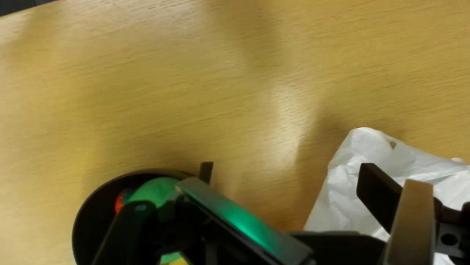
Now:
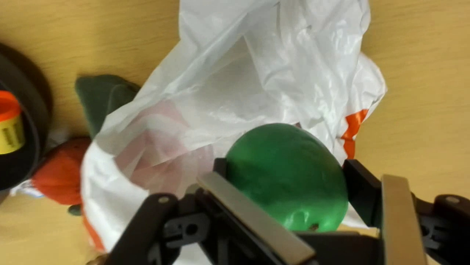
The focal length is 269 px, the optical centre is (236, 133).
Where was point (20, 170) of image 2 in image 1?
out of view
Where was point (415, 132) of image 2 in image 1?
out of view
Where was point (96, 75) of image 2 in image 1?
hidden
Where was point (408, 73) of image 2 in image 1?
out of view
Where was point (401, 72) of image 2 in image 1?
out of view
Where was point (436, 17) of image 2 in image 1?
out of view
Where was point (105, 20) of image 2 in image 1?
[247, 184]
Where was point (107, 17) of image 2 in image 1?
[248, 182]
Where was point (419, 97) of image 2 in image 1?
out of view
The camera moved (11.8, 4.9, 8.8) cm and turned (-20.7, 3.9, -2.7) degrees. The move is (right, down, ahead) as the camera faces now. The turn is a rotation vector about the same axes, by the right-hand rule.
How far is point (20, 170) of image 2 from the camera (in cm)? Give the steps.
Same point in image 1: out of view, so can't triangulate
Estimated depth ≈ 29.8 cm
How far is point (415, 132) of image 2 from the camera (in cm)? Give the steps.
Same point in image 1: out of view, so can't triangulate
Estimated depth ≈ 35.5 cm
